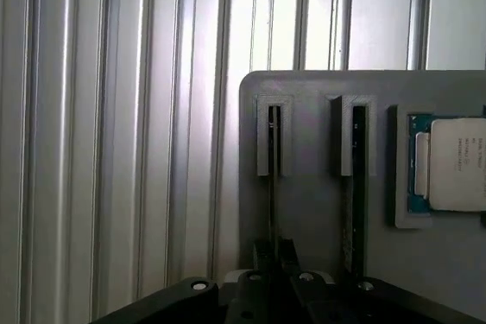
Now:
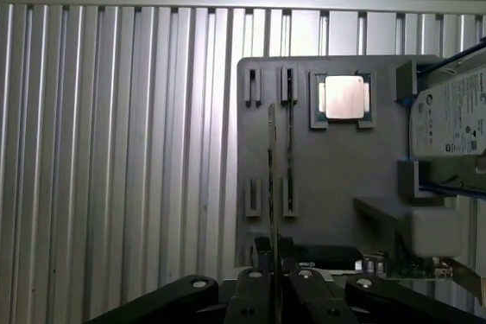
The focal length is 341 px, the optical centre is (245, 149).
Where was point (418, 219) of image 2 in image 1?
out of view
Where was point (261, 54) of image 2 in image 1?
[288, 63]
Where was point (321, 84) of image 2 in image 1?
[421, 135]
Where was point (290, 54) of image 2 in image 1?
[347, 64]
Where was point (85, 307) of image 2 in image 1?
out of view
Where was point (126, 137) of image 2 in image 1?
[22, 227]
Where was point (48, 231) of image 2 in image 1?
out of view
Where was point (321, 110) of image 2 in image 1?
[419, 190]
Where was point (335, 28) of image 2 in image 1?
[441, 11]
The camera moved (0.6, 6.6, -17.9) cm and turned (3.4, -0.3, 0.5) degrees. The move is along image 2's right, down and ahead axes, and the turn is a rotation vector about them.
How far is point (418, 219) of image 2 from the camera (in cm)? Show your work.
Same point in image 1: out of view, so can't triangulate
Depth: about 20.3 cm
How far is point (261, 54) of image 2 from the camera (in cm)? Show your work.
Same point in image 1: (288, 63)
Lens distortion: small
Without the rotation = (288, 63) rotated by (-3.4, 0.3, -0.5) degrees = (289, 84)
Disparity in y = 84 - 54 = 30 px
Pixels from centre = 84 - 149 = -65 px
Depth = (focal length * move down - pixels from centre * move ahead) / disparity = (341 * 6.6 - (-65) * (-17.9)) / 30 = (2250.6 - 1163.5) / 30 = 1087.1 / 30 = 36.2 cm
